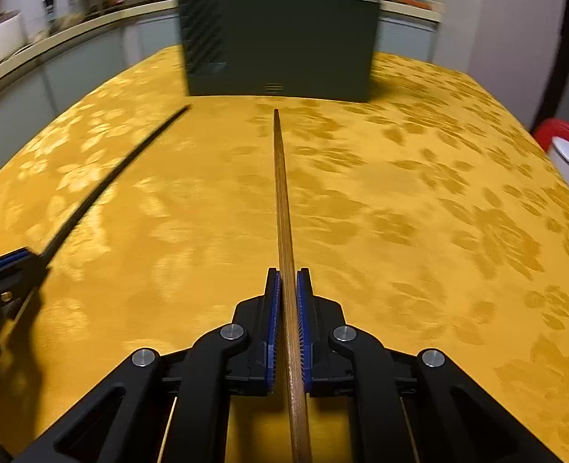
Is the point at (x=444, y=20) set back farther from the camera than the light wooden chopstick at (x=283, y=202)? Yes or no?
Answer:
yes
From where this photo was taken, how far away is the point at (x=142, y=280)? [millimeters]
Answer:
Maybe 131 millimeters.
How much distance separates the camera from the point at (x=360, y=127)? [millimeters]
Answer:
236 millimeters or so.
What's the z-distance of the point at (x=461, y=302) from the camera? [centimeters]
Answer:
Depth: 12.4 centimeters.
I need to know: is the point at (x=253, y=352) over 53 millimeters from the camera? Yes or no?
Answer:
yes
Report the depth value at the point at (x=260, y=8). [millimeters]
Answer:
Close to 204 millimeters.
